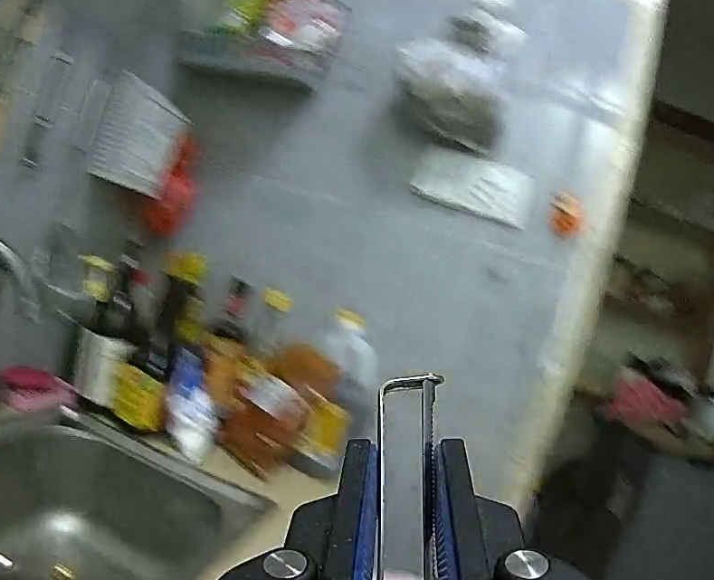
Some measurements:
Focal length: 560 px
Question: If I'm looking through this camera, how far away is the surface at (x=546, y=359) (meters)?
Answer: 0.849

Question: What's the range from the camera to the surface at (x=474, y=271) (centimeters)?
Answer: 87.2

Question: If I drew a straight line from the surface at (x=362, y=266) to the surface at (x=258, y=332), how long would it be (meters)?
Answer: 0.205

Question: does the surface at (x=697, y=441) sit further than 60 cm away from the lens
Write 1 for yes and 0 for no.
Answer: 1

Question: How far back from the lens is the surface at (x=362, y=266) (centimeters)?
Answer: 90.8

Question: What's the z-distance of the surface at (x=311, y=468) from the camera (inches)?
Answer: 31.9

